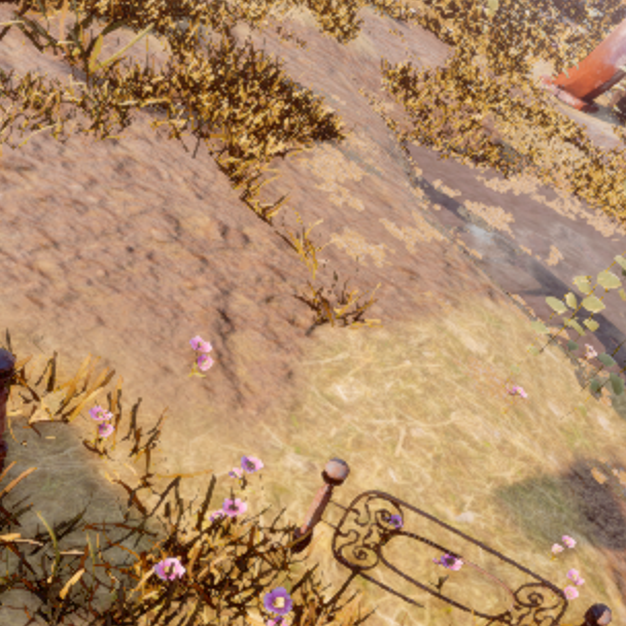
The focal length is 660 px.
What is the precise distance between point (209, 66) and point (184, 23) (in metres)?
2.20

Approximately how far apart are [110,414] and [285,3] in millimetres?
14256

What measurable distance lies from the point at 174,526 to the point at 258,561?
0.67 m

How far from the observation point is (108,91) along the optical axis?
9956 millimetres

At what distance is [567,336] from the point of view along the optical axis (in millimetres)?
10335

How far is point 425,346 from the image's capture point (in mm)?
7554

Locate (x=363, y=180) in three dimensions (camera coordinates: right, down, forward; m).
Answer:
(0.88, -1.98, 10.99)

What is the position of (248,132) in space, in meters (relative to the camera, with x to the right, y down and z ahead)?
(-0.78, -2.34, 10.09)

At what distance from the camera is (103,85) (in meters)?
9.65

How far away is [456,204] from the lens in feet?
43.6

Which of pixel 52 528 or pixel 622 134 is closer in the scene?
pixel 52 528

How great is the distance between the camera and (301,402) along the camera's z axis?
603 centimetres

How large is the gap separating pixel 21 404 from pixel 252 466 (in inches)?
61.7

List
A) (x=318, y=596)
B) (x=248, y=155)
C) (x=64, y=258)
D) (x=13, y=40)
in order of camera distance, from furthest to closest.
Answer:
(x=13, y=40), (x=248, y=155), (x=64, y=258), (x=318, y=596)

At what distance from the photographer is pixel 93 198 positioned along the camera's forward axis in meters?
7.65

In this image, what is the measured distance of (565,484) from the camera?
653 cm

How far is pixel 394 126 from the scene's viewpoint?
15.3 metres

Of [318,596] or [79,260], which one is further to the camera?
[79,260]

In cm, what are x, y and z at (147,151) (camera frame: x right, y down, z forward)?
(-187, -181, 898)

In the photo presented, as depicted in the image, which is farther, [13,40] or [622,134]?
[622,134]

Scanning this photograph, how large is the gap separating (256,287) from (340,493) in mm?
2817

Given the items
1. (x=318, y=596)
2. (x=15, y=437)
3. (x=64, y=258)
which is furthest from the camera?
(x=64, y=258)

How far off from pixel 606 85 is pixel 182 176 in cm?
2210
